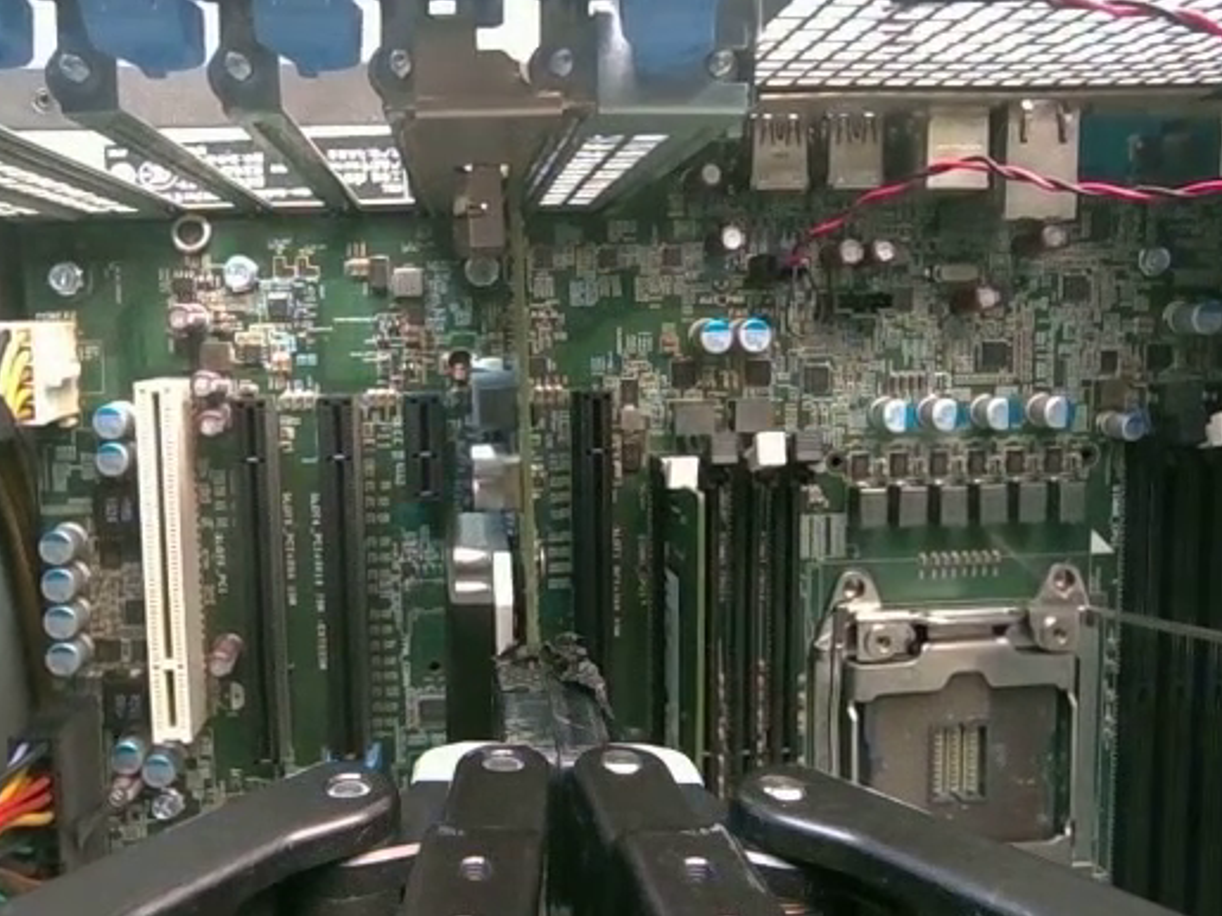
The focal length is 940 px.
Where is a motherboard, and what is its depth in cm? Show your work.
Location: (772, 471)
Edge pixels: (41, 477), (1125, 511)
Span in pixels = √((1125 - 41)² + (511 - 477)²) = 1085 px
Physical span ≈ 27.5 cm
Distance from the camera = focal length · physical span / span in pixels = 940 · 27.5 / 1085 = 23.8 cm
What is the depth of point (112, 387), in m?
0.227
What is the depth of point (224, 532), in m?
0.230
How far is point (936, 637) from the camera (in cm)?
23.7
